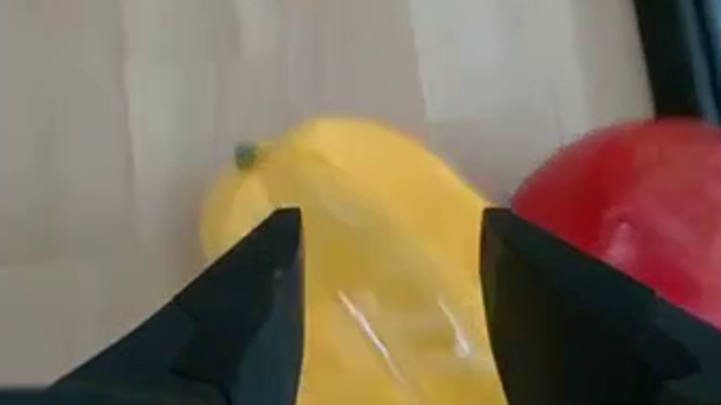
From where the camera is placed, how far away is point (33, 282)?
160 millimetres

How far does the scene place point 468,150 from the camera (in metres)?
0.217

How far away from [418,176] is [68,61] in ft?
0.300

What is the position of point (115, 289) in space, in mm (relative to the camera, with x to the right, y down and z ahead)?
(-59, 21, 167)

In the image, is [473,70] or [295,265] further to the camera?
[473,70]

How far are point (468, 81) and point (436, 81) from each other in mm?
12

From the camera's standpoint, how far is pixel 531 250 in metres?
0.096

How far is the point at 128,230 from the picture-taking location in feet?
0.559

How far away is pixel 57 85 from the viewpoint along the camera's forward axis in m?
0.167

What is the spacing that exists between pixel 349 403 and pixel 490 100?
0.111 meters

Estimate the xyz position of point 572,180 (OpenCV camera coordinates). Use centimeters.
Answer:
(5.6, -0.6, 19.1)

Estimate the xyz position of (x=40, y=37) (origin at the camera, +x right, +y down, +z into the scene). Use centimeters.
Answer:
(-8.0, -4.1, 16.7)

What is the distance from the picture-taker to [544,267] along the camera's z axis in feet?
0.295

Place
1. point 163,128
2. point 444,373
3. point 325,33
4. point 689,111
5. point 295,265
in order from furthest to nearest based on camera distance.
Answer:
1. point 689,111
2. point 325,33
3. point 163,128
4. point 444,373
5. point 295,265

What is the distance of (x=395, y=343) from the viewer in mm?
157

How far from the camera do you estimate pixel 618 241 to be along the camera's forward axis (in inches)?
7.08

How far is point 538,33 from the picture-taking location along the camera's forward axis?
237 mm

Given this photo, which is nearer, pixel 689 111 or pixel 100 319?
pixel 100 319

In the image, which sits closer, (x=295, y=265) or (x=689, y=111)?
(x=295, y=265)

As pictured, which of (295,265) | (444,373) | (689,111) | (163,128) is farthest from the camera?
(689,111)

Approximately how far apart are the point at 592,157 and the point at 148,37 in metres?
0.122

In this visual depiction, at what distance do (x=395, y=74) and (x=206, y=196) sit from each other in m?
0.069

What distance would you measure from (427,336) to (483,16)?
118 mm
